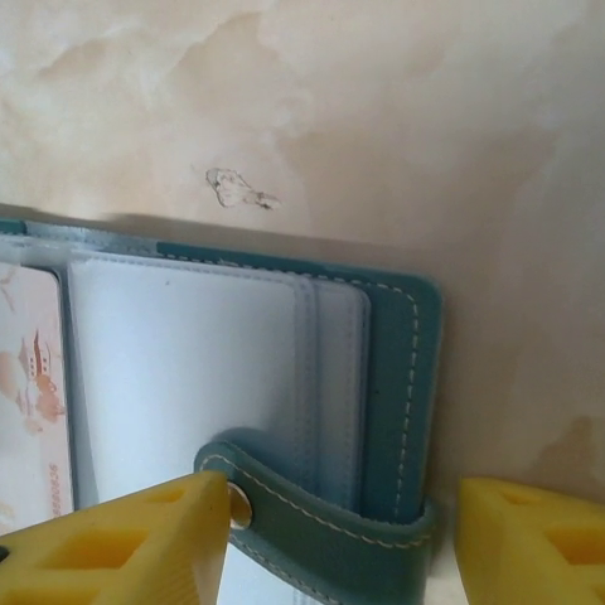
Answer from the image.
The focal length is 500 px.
Could a small rightward step, from the camera's view, help line the gripper up with the wallet near <117, 364>?
a) no b) yes
=> a
From the camera's view, the card near <3, 427> is not on which side of the wallet near <117, 364>: left or right?
a) left b) right
=> b
